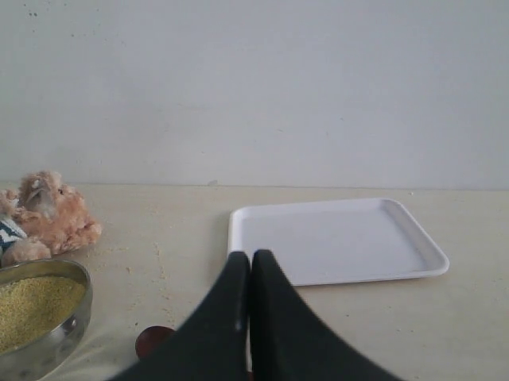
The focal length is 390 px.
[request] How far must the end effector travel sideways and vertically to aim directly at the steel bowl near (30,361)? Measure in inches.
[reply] 7.0 inches left and 7.1 inches down, then it's aligned.
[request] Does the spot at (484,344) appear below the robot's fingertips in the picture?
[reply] Yes.
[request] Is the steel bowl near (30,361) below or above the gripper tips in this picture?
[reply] The steel bowl near (30,361) appears below the gripper tips in the picture.
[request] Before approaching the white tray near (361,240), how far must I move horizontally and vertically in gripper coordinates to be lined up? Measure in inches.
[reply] The sideways and vertical offset from the gripper's axis to the white tray near (361,240) is 6.0 inches right and 7.8 inches down.
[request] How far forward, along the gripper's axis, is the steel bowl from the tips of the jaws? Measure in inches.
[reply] 5.8 inches forward.
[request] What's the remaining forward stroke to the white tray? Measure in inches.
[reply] 14.5 inches forward.
